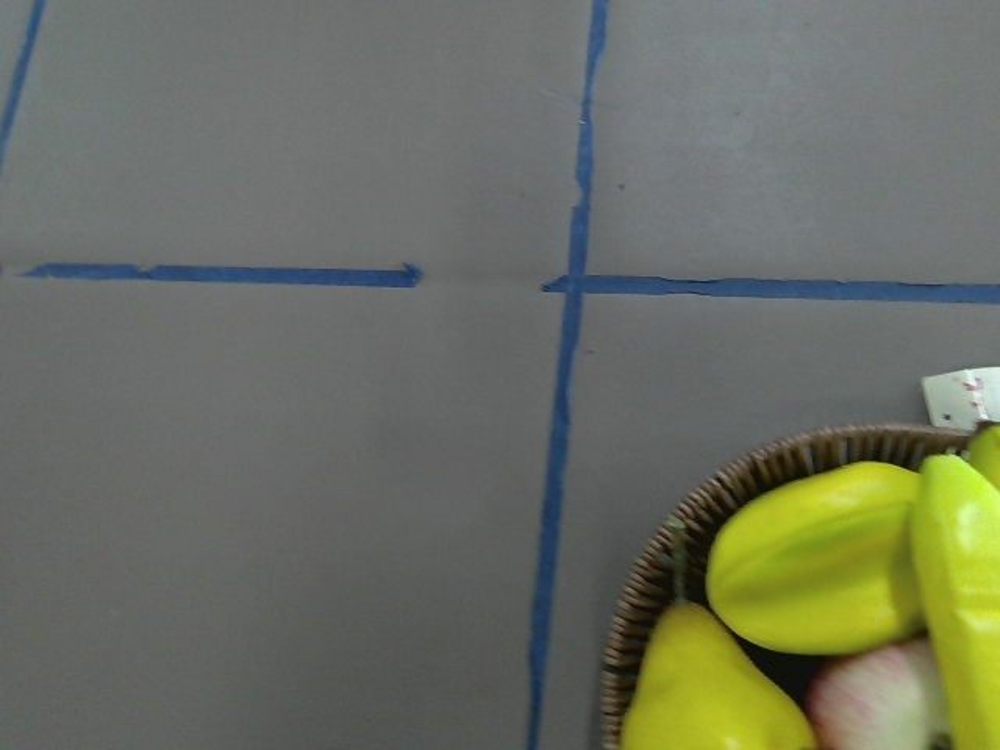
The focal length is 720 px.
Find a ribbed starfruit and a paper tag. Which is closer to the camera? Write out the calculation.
Ribbed starfruit: pixel (810, 574), depth ≈ 27.2 cm
Paper tag: pixel (963, 397), depth ≈ 33.6 cm
Comparison: 27.2 < 33.6
Answer: ribbed starfruit
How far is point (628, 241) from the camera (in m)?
0.390
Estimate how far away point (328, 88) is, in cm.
44.9
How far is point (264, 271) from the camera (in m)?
0.427
